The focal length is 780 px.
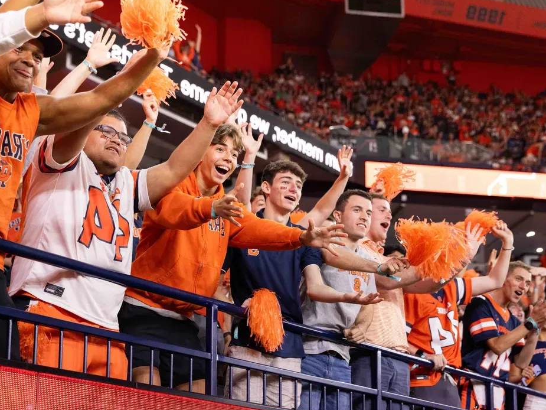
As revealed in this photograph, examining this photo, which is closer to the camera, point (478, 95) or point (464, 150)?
point (464, 150)

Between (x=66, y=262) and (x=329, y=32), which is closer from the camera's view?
(x=66, y=262)

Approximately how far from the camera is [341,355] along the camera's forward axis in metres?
3.87

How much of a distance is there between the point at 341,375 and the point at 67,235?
1.69 metres

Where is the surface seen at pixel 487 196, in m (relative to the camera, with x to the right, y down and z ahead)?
(4.43, -0.18, 16.16)

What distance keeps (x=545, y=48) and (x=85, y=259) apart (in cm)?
2334

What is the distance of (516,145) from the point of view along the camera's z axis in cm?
1756

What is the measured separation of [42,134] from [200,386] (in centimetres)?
125

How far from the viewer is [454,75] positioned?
23.3 m

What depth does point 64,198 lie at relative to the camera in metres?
2.80

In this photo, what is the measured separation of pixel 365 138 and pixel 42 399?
12684mm

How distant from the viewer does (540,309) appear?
535cm

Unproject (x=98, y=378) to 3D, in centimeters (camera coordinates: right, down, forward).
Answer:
(-56, 56, 248)

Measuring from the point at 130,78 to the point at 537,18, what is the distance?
73.8 feet

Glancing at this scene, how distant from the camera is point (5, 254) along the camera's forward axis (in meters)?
2.54

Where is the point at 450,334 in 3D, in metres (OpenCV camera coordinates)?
(1.12, 0.82, 4.93)

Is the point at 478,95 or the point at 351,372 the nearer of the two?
the point at 351,372

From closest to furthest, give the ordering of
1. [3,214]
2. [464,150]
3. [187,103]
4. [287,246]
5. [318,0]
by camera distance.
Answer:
[3,214], [287,246], [187,103], [464,150], [318,0]

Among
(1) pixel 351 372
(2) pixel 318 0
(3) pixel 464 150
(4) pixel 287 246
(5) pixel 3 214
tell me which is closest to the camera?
(5) pixel 3 214

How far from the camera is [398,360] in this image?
4272 millimetres

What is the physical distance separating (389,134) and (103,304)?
13.3m

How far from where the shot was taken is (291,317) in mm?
3675

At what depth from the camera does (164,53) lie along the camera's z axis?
2747 mm
